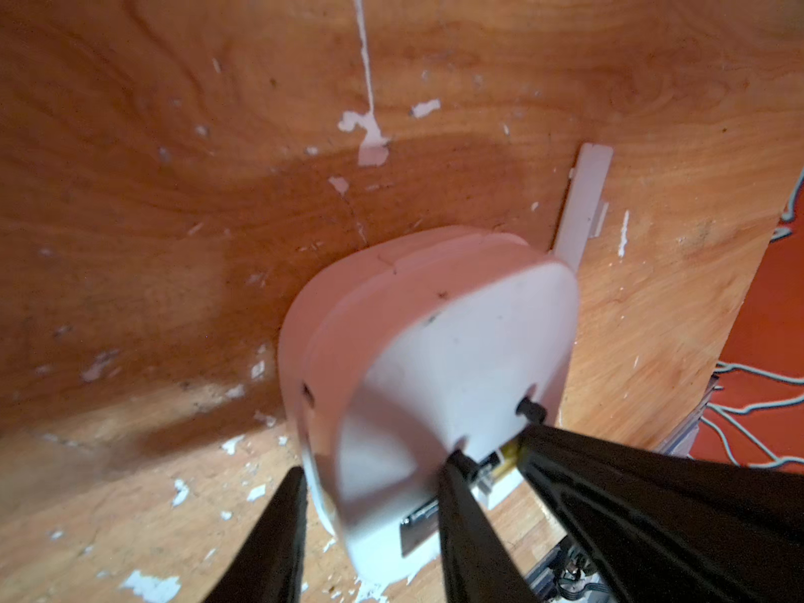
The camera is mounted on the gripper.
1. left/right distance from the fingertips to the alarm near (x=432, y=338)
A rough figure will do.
right by 13 mm
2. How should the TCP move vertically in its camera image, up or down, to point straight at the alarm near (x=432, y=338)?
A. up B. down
A
